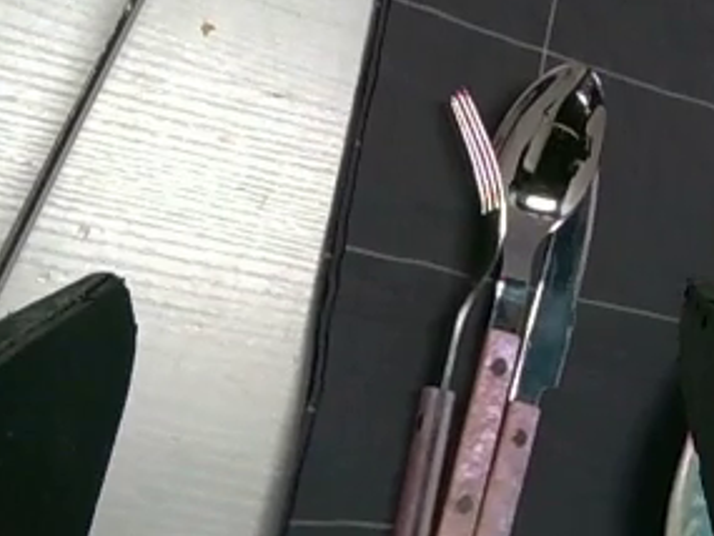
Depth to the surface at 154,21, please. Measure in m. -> about 0.309 m
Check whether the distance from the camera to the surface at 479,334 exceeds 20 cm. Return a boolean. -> true
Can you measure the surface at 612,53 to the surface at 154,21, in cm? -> about 17.2 cm
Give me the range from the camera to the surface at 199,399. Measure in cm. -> about 30.8 cm
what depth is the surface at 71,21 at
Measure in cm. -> about 30.1 cm
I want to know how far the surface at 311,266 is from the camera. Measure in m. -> about 0.322 m
